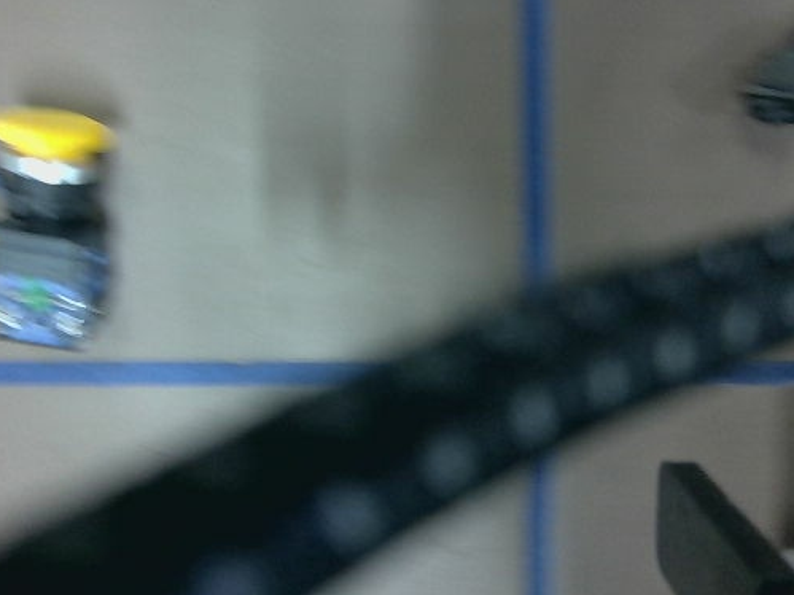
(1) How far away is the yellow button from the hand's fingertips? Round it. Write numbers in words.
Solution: eighteen centimetres
